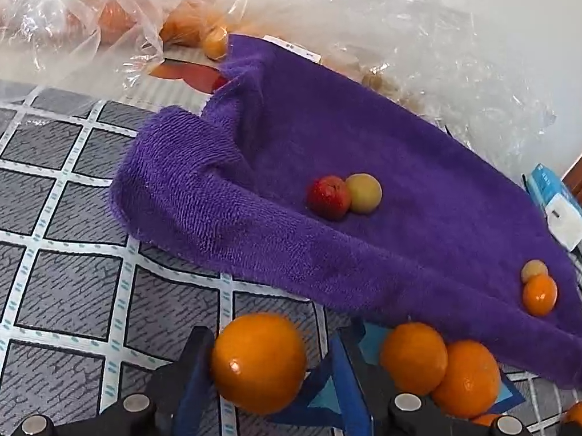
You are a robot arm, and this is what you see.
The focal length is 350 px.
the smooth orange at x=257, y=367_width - 3.0 cm
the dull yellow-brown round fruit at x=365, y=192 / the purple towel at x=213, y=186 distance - 10.2 cm
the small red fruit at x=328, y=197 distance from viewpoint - 18.0 cm
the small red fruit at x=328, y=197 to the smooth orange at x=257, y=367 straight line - 10.7 cm
